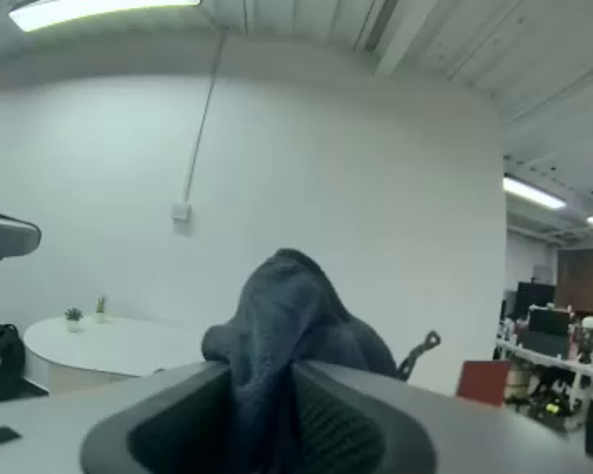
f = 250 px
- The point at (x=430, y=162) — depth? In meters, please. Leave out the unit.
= 1.365
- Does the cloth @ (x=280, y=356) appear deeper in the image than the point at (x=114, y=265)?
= nope
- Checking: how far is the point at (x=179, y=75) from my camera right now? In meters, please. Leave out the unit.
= 1.243
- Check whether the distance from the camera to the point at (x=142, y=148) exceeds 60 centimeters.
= yep
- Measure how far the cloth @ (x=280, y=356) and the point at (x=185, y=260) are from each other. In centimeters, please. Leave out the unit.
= 119.4
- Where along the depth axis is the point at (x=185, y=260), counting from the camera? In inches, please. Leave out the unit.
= 45.8
